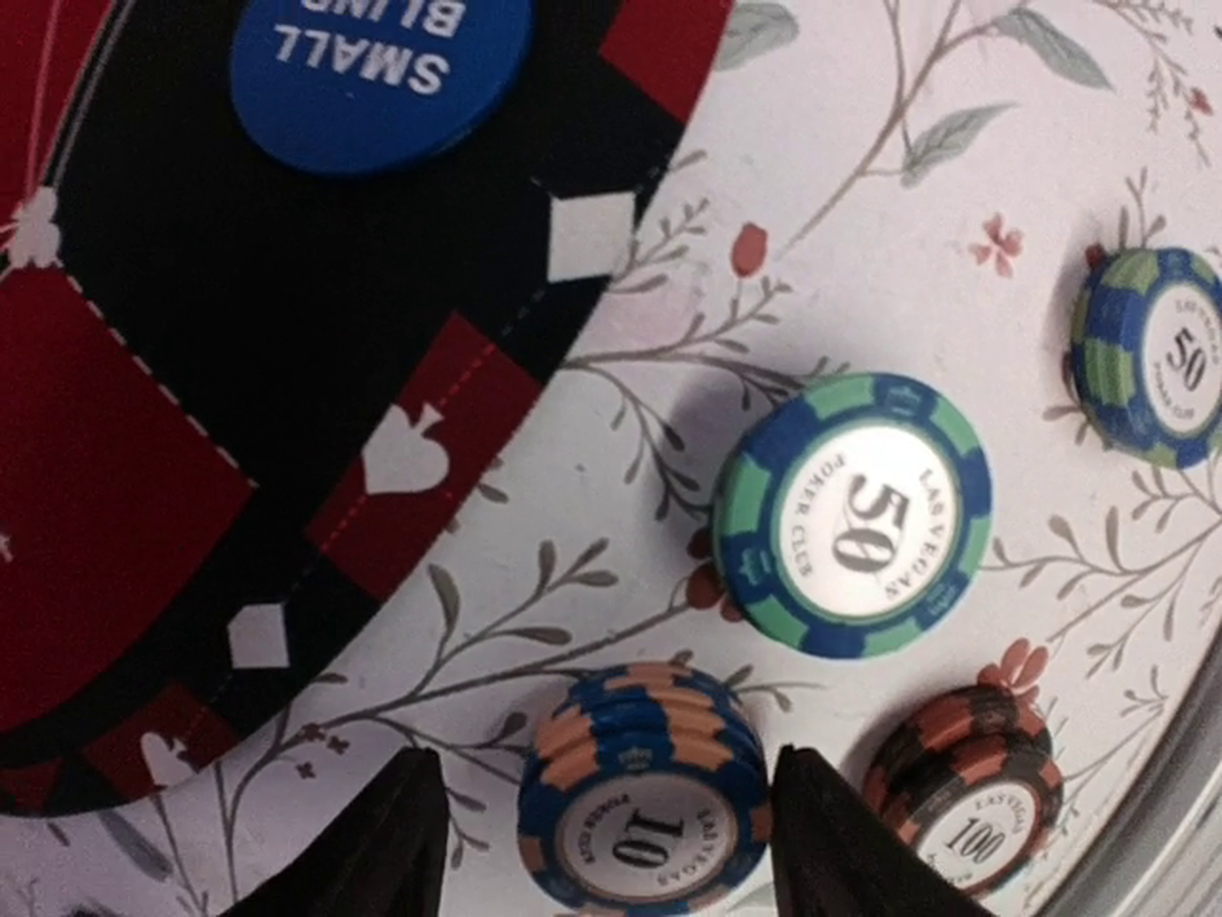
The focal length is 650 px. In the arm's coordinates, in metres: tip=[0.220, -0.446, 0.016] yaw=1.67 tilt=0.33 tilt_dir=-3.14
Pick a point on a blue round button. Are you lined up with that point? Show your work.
Blue round button: pixel (350, 86)
Going straight down, the gripper lands at: (607, 779)
Offset right in the image ≈ -0.037 m
Offset up in the image ≈ 0.105 m
Image right, in the arm's axes = (cos(yaw), sin(yaw)) = (cos(1.67), sin(1.67)) = (-0.099, 0.995)
Image up, in the arm's axes = (-sin(yaw), cos(yaw)) = (-0.995, -0.099)
Move = offset right * image right + offset up * image up = -0.037 * (-0.099, 0.995) + 0.105 * (-0.995, -0.099) = (-0.101, -0.047) m
New position = tip + move = (0.220, -0.446) + (-0.101, -0.047) = (0.119, -0.493) m
Length of the move = sqrt((-0.101)^2 + (-0.047)^2) = 0.111 m
Lined up (within 0.02 m)? 0.111 >= 0.02, so no
